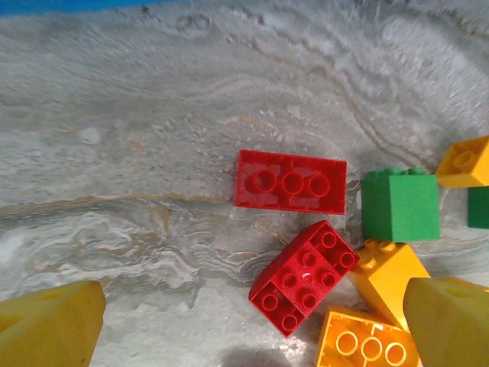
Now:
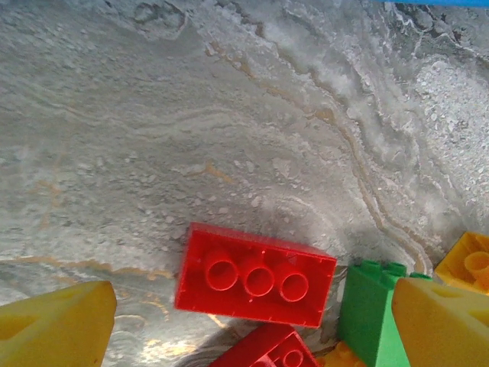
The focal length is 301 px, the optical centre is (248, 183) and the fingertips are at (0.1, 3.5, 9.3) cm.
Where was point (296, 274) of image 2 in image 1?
[319, 176]
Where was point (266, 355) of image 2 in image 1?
[308, 241]
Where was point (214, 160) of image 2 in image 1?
[245, 112]
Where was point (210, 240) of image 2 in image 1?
[252, 156]
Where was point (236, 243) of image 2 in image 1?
[271, 156]
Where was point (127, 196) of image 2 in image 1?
[189, 144]
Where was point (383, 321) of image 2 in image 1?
[391, 196]
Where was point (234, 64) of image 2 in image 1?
[247, 45]
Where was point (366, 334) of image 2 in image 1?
[382, 217]
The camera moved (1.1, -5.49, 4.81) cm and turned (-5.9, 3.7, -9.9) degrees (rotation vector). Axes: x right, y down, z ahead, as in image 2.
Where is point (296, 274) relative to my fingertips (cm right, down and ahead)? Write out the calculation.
Match in image 1: (319, 176)
Lens distortion: small
Corrected for the turn = (319, 176) rotated by (5.9, -3.7, 9.9) degrees = (302, 156)
Disparity in y = 156 - 274 = -118 px
Pixels from centre = 156 - 183 = -27 px
Depth = (focal length * move down - pixels from centre * move ahead) / disparity = (301 * (-5.49) - (-27) * 4.81) / (-118) = (-1652.49 - (-129.87)) / (-118) = -1522.62 / (-118) = 12.9 cm
Right of the camera = (x - centre x) * depth / focal length = (296 - 248) * 12.9 / 301 = 2.1 cm
Down from the camera = (y - centre y) * depth / focal length = (274 - 183) * 12.9 / 301 = 3.9 cm
Offset = (right, down, depth) - fingertips = (2.1, 3.9, 12.9) - (0.1, 3.5, 9.3) = (2.0, 0.4, 3.6) cm
Between the fingers? no
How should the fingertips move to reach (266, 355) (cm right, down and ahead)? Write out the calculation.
Match in image 1: (308, 241)
Lens distortion: small
Corrected for the turn = (308, 241) rotated by (5.9, -3.7, 9.9) degrees = (279, 217)
Disparity in y = 217 - 355 = -138 px
Pixels from centre = 217 - 183 = 34 px
Depth = (focal length * move down - pixels from centre * move ahead) / disparity = (301 * (-5.49) - 34 * 4.81) / (-138) = (-1652.49 - 163.54) / (-138) = -1816.03 / (-138) = 13.2 cm
Right of the camera = (x - centre x) * depth / focal length = (266 - 248) * 13.2 / 301 = 0.8 cm
Down from the camera = (y - centre y) * depth / focal length = (355 - 183) * 13.2 / 301 = 7.5 cm
Offset = (right, down, depth) - fingertips = (0.8, 7.5, 13.2) - (0.1, 3.5, 9.3) = (0.7, 4.0, 3.9) cm
Between the fingers? no
